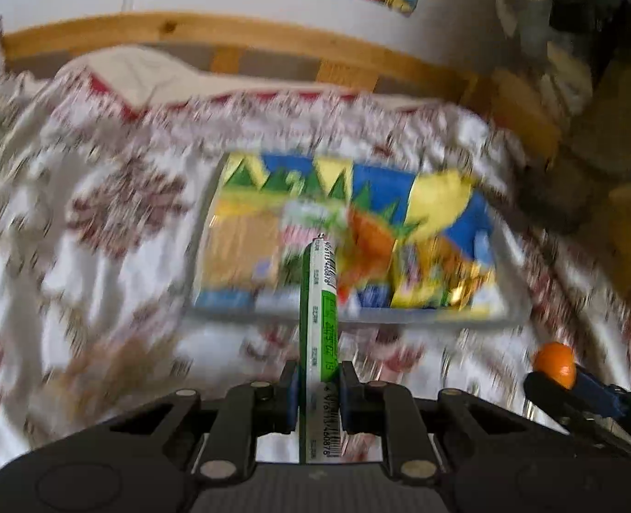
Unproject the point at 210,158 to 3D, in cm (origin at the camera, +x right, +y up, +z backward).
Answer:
(-15.0, 14.3, -46.2)

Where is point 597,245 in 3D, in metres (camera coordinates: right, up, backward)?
(0.463, 0.031, -0.422)

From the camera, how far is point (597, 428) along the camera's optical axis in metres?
0.10

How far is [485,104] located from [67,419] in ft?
2.81

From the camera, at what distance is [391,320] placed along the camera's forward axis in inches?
11.95

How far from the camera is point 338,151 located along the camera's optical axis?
51.2 cm

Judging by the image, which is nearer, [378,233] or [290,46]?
[378,233]

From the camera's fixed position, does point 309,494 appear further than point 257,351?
No

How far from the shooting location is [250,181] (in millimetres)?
445

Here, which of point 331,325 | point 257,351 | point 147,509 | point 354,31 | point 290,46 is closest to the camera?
point 147,509

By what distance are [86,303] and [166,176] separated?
0.677 ft

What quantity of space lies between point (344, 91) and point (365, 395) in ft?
1.80

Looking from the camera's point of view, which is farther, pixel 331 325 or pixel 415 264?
pixel 415 264

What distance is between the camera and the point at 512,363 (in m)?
0.34

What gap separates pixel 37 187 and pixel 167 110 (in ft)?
0.80

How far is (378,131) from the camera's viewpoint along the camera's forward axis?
0.54 m

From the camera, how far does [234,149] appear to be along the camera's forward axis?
447 mm

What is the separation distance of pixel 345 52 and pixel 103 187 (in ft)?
1.53

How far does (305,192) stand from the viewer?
447 mm

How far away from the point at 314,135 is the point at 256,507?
0.54 meters

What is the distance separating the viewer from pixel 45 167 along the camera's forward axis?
1.050 ft

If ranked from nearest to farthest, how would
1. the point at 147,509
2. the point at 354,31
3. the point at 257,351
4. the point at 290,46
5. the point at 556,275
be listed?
1. the point at 147,509
2. the point at 257,351
3. the point at 556,275
4. the point at 290,46
5. the point at 354,31

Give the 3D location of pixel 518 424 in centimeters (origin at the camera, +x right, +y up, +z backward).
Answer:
(5.0, -4.0, -6.6)
